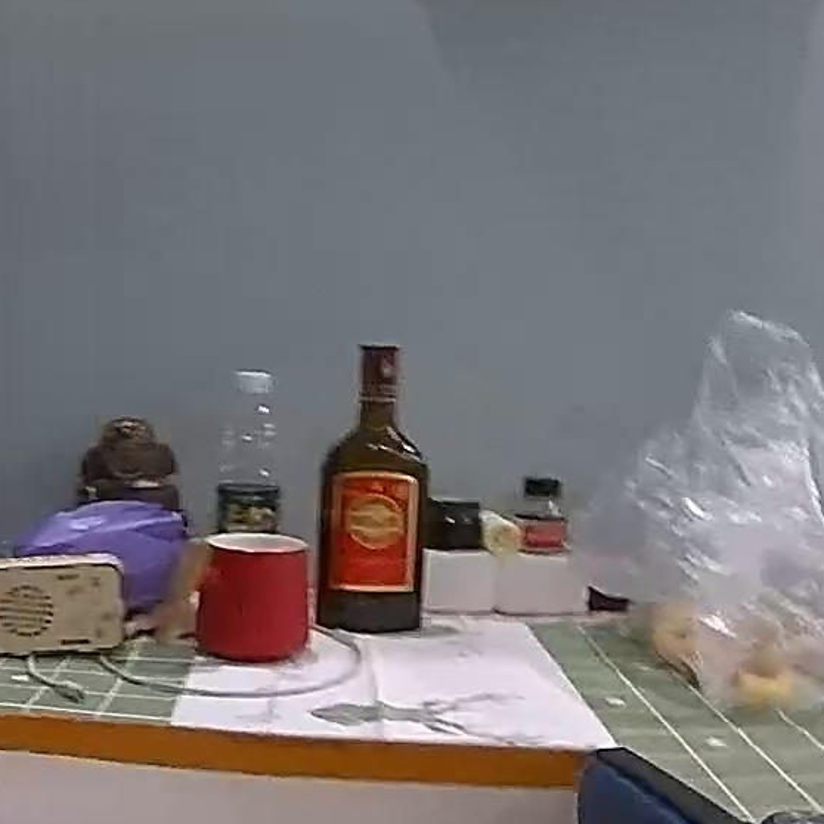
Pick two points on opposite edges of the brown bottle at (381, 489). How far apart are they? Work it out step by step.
Actual span ~ 8.8 cm
Opposite edges: (322, 487), (425, 491)
Span in pixels = sqrt((425 - 322)**2 + (491 - 487)**2) = 103 px
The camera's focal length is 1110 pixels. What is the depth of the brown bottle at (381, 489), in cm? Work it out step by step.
Depth = focal length * actual span / span in pixels = 1110 * 8.8 / 103 = 94.8 cm
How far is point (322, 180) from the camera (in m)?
1.094
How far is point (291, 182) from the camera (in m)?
1.094
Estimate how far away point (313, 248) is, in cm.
110.2
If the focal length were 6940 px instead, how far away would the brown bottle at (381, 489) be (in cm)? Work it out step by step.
Depth = focal length * actual span / span in pixels = 6940 * 8.8 / 103 = 592.9 cm
